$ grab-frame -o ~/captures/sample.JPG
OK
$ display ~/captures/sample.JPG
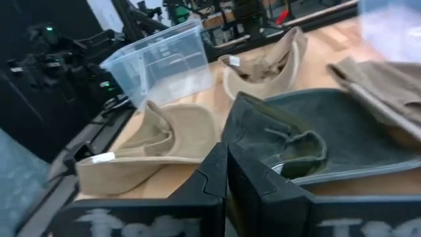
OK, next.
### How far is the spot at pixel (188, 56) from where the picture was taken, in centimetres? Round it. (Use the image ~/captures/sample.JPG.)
Roughly 49 centimeters.

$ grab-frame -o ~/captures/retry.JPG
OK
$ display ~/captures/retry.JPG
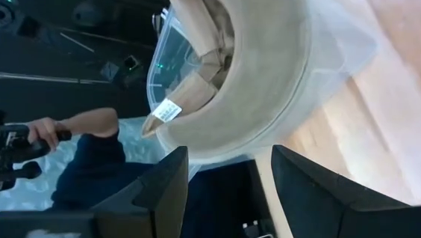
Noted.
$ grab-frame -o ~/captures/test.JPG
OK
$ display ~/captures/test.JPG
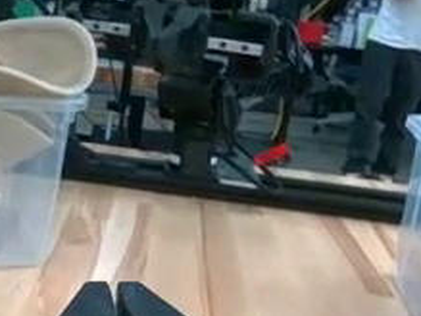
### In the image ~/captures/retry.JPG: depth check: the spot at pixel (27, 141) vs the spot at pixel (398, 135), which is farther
The spot at pixel (27, 141).

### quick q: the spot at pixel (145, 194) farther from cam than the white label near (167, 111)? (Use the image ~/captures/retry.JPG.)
Nope.

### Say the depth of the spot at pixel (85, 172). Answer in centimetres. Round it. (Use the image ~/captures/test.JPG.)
Roughly 77 centimeters.

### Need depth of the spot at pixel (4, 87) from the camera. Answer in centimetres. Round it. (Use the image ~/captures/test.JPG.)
Roughly 44 centimeters.

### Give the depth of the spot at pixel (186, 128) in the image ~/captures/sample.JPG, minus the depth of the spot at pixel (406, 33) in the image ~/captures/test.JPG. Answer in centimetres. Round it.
-344 centimeters.

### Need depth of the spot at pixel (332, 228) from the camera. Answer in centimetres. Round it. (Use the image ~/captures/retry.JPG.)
Roughly 6 centimeters.

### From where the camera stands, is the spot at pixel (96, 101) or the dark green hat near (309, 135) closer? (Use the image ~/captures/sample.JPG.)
The dark green hat near (309, 135).

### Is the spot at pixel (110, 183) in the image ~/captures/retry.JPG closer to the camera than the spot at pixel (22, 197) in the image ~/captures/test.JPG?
Nope.

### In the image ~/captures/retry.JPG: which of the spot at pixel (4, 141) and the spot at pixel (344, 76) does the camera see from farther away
The spot at pixel (4, 141).

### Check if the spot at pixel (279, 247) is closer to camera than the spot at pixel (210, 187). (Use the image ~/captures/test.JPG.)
Yep.

